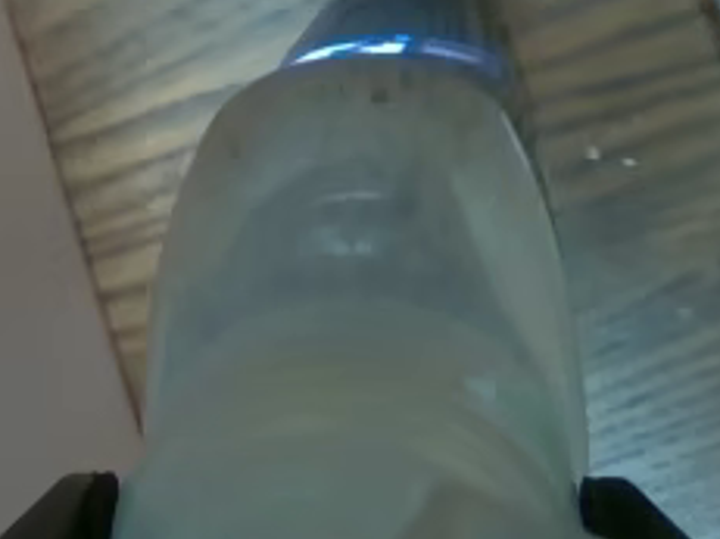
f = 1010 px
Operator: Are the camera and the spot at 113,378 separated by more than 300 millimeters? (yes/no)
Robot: No.
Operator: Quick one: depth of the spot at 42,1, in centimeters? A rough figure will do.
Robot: 20 centimeters, roughly.
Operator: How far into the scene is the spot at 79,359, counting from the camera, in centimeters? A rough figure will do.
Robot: It's about 20 centimeters away.
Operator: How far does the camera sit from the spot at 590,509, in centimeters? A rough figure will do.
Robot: Approximately 9 centimeters.
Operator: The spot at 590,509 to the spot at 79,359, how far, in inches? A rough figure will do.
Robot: I'd say 5 inches.
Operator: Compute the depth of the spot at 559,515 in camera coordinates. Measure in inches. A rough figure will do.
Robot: It's 3 inches away.
